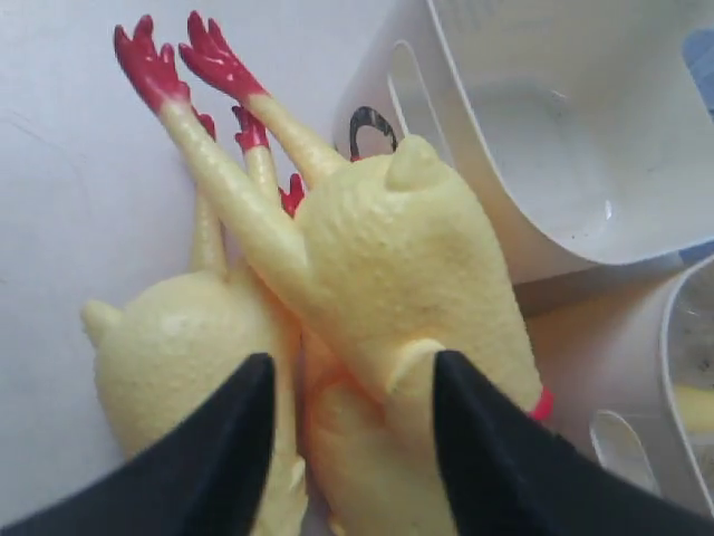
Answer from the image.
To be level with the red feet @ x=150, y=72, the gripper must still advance 0.128 metres.
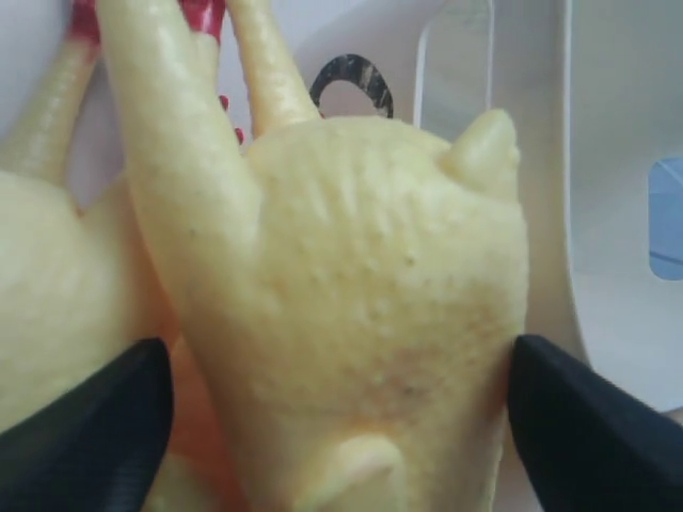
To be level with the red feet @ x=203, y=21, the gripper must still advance 0.067 metres.
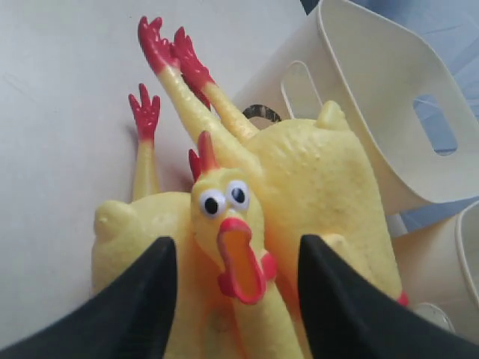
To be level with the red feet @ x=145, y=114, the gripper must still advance 0.177 metres.
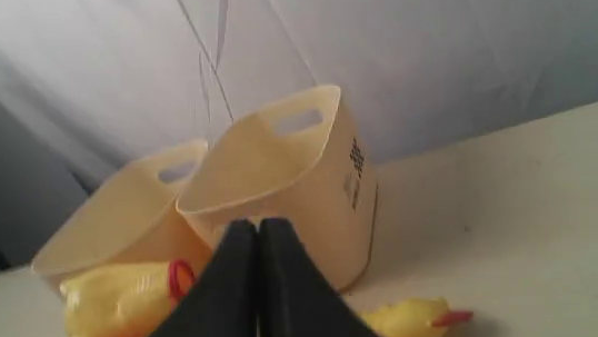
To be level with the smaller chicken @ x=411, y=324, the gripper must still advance 0.245 metres.
